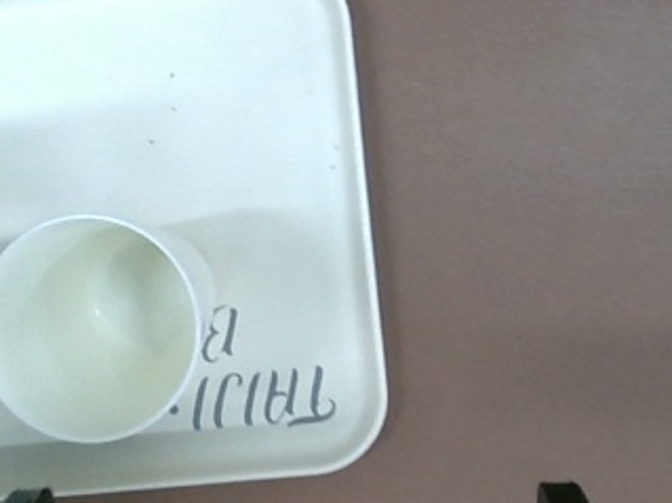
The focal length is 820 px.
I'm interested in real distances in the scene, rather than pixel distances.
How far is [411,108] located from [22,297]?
17.7cm

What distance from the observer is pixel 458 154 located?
348mm

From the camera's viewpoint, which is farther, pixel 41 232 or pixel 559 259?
pixel 559 259

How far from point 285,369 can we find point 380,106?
0.395ft

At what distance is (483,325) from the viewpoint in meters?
0.354

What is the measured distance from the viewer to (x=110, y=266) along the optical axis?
1.164ft

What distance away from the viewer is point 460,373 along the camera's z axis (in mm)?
356

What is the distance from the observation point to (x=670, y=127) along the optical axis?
0.343m

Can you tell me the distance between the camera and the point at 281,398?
0.357 meters

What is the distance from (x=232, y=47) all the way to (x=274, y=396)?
0.151m

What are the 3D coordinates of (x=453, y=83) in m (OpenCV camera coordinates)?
(0.051, -0.072, 0.346)

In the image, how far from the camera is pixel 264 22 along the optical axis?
34.2cm

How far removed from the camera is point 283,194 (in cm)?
34.9

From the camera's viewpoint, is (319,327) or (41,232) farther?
(319,327)

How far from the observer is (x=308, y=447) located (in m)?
0.358

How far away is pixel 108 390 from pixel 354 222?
0.124 metres

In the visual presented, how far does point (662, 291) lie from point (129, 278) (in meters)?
0.230

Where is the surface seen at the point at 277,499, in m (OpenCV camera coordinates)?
(-0.026, 0.109, 0.364)

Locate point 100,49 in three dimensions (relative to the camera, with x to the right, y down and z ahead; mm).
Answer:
(-101, -87, 347)

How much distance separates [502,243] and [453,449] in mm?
92
